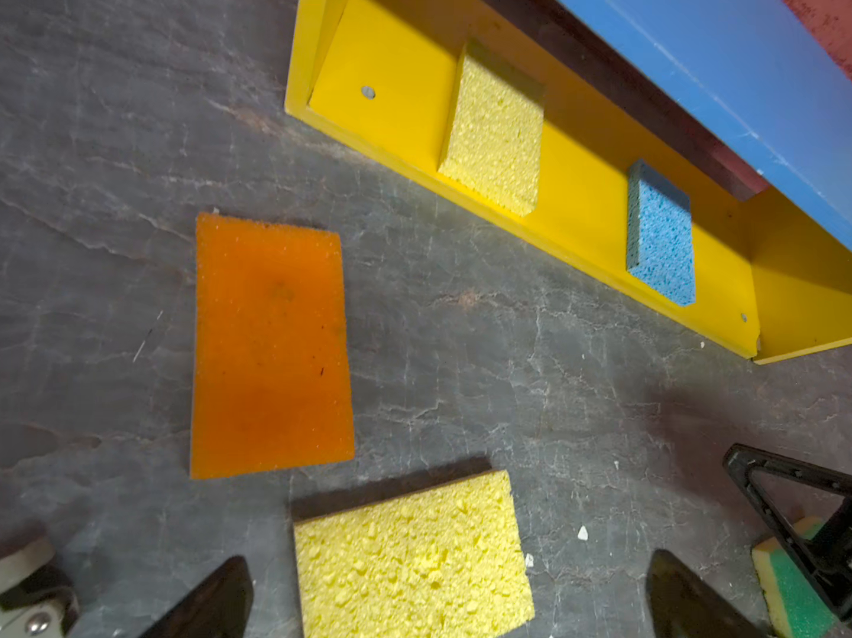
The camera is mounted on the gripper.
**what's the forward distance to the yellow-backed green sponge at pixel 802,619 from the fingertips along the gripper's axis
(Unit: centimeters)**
about 13.6cm

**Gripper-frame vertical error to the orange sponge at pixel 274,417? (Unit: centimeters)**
down 2.1cm

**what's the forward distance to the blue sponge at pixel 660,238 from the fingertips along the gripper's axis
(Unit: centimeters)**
about 30.6cm

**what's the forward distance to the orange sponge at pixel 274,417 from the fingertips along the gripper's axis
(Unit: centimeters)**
about 8.6cm

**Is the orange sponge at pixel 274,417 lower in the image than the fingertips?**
no

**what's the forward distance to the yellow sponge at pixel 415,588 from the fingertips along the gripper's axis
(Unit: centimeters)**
about 6.4cm

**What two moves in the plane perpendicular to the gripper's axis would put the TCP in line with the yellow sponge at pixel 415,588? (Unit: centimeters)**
left 1.7cm; down 10.1cm

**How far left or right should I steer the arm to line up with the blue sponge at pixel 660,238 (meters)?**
right 0.194m

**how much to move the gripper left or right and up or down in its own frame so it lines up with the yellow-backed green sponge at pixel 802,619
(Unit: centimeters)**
right 29.3cm; down 25.0cm

